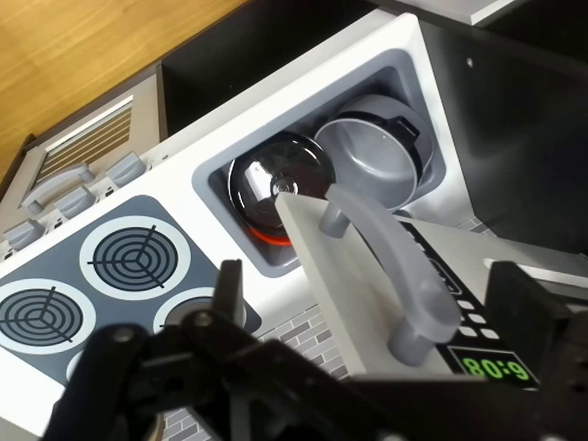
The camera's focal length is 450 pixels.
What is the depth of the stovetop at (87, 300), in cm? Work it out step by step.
Physical size ≈ 25.3 cm
Edges: (8, 350), (189, 238)
Size in the image = sqrt((189 - 8)^2 + (350 - 238)^2) = 213 px
Depth = focal length * physical size / size in the image = 450 * 25.3 / 213 = 53.5 cm
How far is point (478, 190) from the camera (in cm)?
55.3
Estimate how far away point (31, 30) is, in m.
0.796
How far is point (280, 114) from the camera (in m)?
0.451
